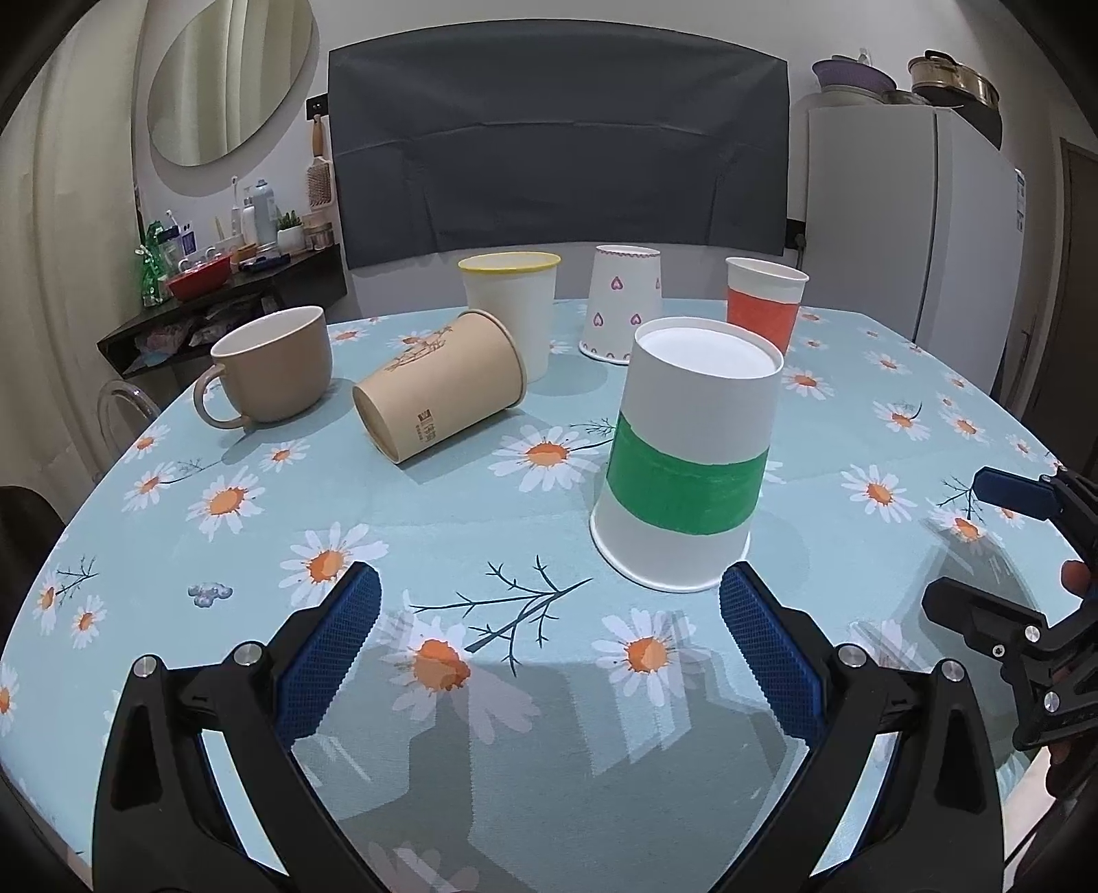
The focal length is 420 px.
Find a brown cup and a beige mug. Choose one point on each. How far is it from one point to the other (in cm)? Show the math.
Brown cup: at (466, 370), depth ≈ 22.7 cm
Beige mug: at (272, 364), depth ≈ 24.4 cm
Gap across the image ≈ 14.6 cm
Depth gap = 24.4 - 22.7 = 1.7 cm
Distance = sqrt(gap across the image^2 + depth gap^2) = sqrt(14.6^2 + 1.7^2) = 14.7 cm
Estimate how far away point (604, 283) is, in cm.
31.6
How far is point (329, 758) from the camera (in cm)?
9.8
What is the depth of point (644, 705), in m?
0.120
